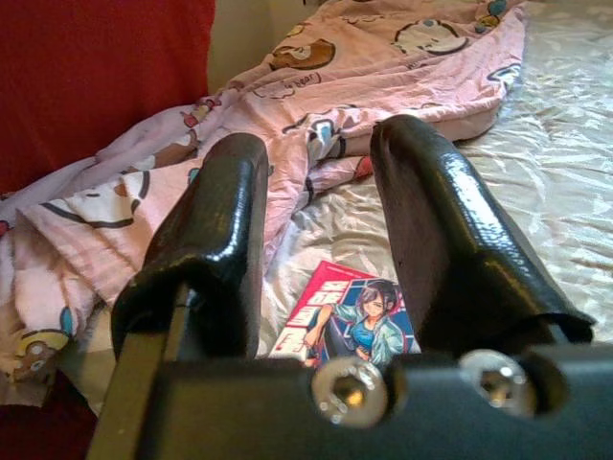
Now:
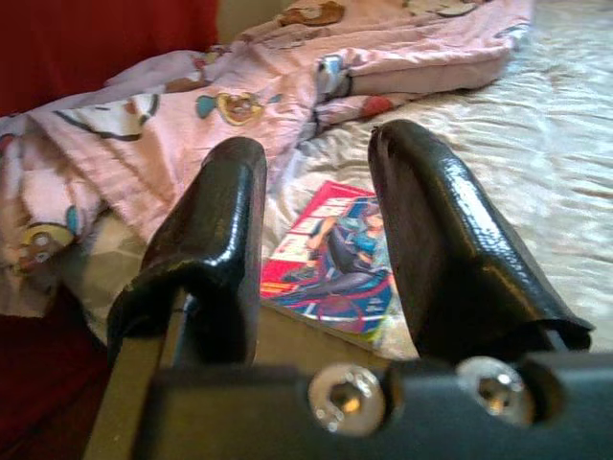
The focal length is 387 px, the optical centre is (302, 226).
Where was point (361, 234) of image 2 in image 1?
[359, 325]
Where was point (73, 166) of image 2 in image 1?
[65, 261]
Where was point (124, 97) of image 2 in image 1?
[114, 176]
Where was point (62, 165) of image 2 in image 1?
[54, 260]
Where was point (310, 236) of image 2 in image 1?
[307, 329]
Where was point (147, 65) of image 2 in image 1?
[136, 133]
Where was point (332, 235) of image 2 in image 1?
[329, 327]
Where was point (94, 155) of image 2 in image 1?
[86, 248]
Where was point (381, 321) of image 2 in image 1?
hidden
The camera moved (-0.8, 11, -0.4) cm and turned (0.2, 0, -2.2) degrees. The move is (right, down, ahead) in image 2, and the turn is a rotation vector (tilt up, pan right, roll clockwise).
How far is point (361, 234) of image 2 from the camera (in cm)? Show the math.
In image 1: (359, 325)
Lens distortion: small
Corrected for the turn = (359, 325) rotated by (-0.2, 0, 2.2) degrees = (355, 329)
Parallax in y = 329 - 234 = 95 px
Pixels from centre = 329 - 226 = 103 px
Depth = (focal length * move down - pixels from centre * move ahead) / parallax = (387 * 11 - 103 * (-0.4)) / 95 = (4257 - (-41.2)) / 95 = 4298.2 / 95 = 45.2 cm
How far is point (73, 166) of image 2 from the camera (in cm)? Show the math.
In image 1: (65, 261)
Lens distortion: small
Corrected for the turn = (65, 261) rotated by (-0.2, 0, 2.2) degrees = (64, 253)
Parallax in y = 253 - 166 = 87 px
Pixels from centre = 253 - 226 = 27 px
Depth = (focal length * move down - pixels from centre * move ahead) / parallax = (387 * 11 - 27 * (-0.4)) / 87 = (4257 - (-10.8)) / 87 = 4267.8 / 87 = 49.1 cm
